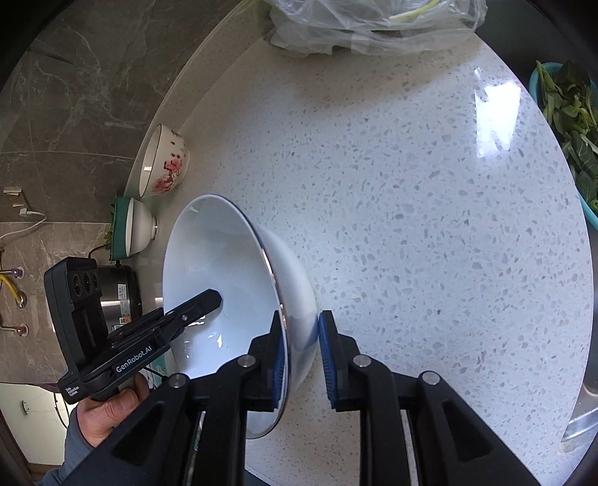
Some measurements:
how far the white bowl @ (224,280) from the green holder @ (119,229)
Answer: 44.9 centimeters.
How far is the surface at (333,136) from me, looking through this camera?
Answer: 13.5 centimeters.
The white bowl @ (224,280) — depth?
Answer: 17.8 centimeters.
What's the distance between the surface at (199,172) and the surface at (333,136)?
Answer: 20.1 centimeters.
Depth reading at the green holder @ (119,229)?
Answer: 41.9 centimeters.
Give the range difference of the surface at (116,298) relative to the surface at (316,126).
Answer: 28.7 centimeters.
